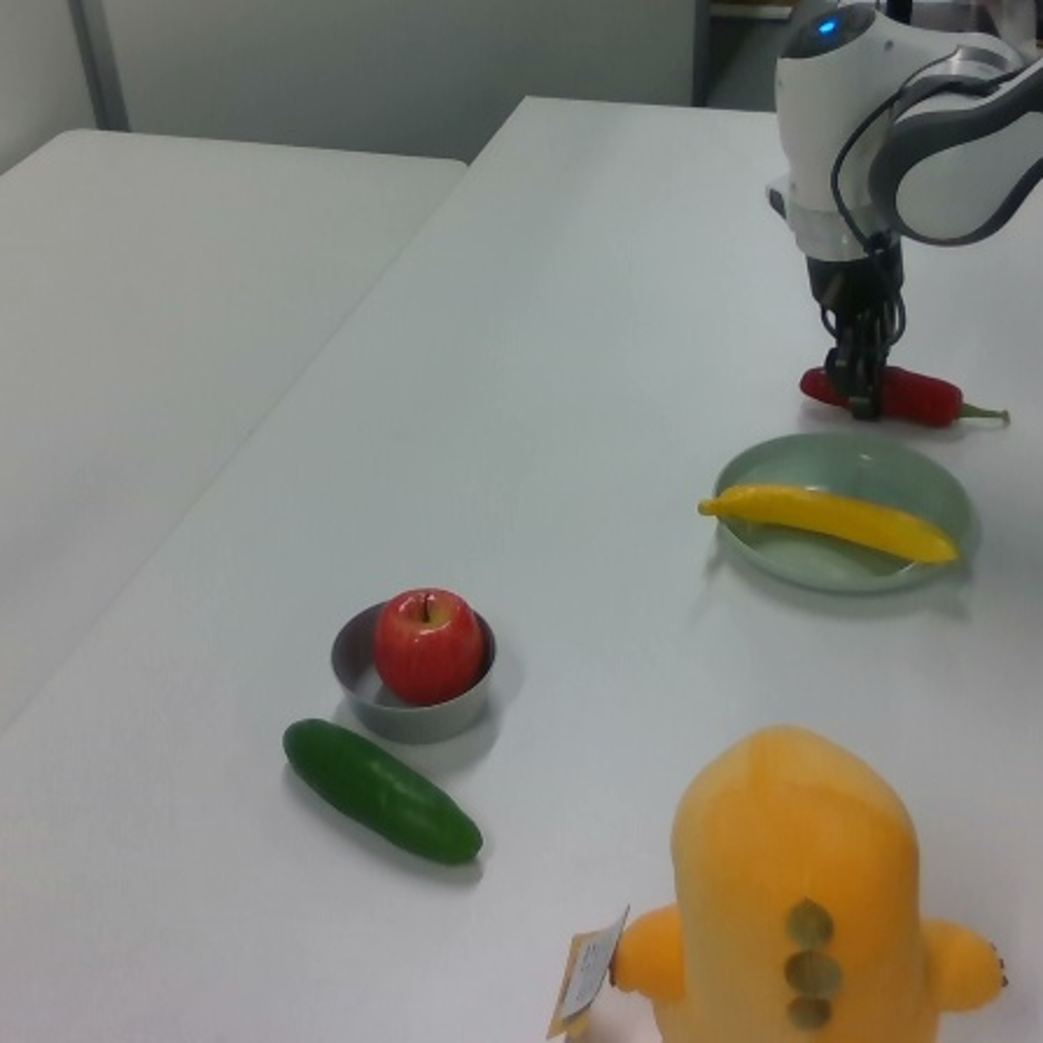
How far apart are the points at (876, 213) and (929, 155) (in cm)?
13.9
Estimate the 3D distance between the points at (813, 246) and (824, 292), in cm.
5.1
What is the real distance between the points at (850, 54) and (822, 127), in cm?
5.6
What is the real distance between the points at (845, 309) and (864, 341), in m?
0.04
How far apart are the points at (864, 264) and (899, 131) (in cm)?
16.6
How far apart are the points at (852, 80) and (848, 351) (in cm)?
23.6
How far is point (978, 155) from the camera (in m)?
0.95
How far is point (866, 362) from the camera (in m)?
1.21
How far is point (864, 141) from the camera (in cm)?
105.9
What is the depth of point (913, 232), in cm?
100.0
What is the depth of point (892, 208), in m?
1.00
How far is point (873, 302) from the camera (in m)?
1.16
